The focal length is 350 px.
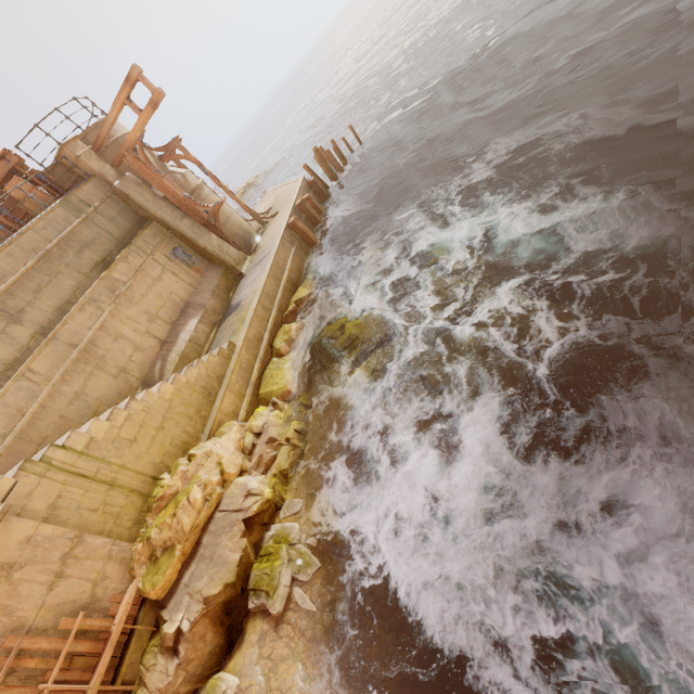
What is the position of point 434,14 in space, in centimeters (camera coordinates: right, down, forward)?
(770, -2933, 3062)

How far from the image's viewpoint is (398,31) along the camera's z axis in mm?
38781

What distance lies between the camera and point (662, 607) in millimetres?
3660

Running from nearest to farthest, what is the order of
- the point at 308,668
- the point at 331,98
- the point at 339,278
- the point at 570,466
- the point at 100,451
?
the point at 570,466 < the point at 308,668 < the point at 100,451 < the point at 339,278 < the point at 331,98

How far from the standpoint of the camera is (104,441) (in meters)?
6.90

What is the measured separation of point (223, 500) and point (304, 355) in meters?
4.90

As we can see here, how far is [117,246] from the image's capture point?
38.7 feet

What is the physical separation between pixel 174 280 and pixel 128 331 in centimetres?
283

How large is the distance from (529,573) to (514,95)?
590 inches

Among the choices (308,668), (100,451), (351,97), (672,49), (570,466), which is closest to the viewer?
(570,466)

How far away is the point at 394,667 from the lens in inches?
188

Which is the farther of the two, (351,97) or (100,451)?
(351,97)

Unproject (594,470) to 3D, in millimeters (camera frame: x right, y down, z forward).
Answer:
(3344, 1661, 4684)

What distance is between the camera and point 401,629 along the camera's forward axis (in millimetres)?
5027

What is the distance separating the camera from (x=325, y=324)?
41.6 feet

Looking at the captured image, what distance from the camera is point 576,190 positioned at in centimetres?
782

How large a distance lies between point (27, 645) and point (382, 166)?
19.9m

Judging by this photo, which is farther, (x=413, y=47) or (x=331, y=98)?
(x=331, y=98)

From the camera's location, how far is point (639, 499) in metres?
4.24

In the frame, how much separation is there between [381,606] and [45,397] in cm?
892

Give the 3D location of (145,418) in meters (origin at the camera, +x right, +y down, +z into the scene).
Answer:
(-4.44, 1.57, 7.66)

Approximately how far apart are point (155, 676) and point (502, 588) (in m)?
5.76

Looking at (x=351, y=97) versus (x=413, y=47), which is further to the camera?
(x=351, y=97)
